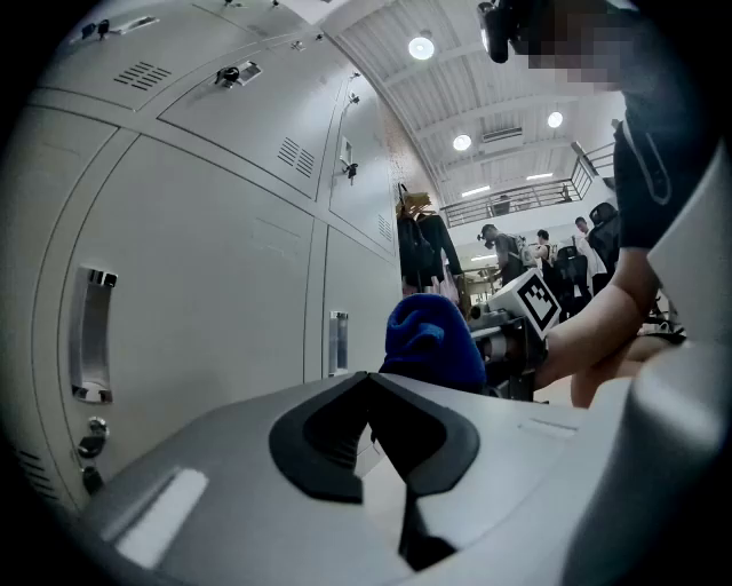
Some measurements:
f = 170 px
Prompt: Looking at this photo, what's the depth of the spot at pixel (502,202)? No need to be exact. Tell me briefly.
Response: 11 feet from the camera.

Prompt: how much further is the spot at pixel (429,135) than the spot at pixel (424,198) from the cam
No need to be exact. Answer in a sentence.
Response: The spot at pixel (429,135) is 6 feet farther back.

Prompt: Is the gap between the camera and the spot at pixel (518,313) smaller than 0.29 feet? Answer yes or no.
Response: No

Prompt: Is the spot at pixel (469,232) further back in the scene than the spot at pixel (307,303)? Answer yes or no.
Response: Yes

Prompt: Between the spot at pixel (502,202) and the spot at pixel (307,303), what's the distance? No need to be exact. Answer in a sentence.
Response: I get 17 feet.

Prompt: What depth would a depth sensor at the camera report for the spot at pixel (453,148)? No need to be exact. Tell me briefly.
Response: About 10 feet.

